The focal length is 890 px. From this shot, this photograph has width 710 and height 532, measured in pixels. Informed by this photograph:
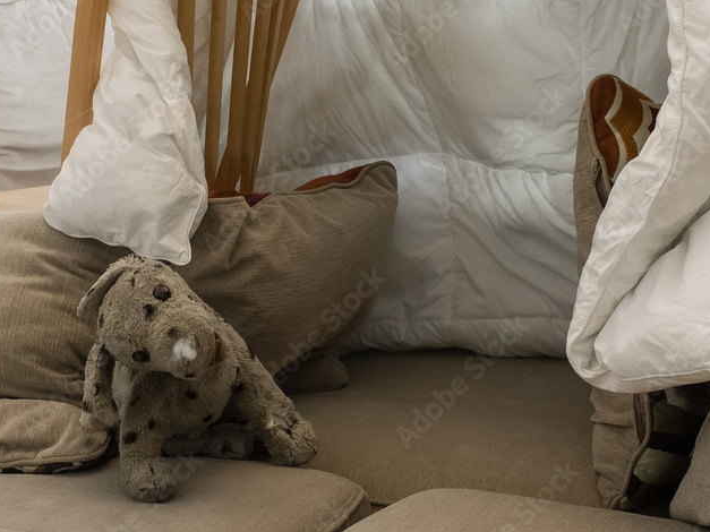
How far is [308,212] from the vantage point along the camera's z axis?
138cm

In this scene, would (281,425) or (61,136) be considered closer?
(281,425)

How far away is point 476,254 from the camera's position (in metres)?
1.58

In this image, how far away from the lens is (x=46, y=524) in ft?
3.34

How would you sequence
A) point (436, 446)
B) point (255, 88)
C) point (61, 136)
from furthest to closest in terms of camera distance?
point (61, 136)
point (255, 88)
point (436, 446)

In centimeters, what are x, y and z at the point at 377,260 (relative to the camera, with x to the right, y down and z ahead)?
(4, -1, 149)

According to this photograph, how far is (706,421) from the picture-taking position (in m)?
0.96

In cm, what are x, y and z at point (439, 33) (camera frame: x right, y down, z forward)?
(15, -41, 155)

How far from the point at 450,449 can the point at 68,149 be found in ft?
2.29

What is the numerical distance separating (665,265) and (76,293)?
30.2 inches

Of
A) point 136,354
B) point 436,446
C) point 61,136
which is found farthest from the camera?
point 61,136

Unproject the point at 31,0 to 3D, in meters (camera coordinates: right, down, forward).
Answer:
(-0.84, -0.69, 2.30)

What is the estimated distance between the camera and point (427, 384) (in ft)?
4.92

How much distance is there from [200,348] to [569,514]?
46cm

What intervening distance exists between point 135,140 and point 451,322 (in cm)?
68

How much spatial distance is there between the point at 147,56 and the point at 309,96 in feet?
1.65

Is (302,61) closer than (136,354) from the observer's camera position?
No

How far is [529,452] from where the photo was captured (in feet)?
4.05

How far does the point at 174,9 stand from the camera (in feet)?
4.67

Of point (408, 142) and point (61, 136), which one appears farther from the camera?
point (61, 136)

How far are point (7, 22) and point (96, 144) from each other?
1222 mm

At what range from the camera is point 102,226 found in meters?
1.20

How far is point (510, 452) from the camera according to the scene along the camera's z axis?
1235mm
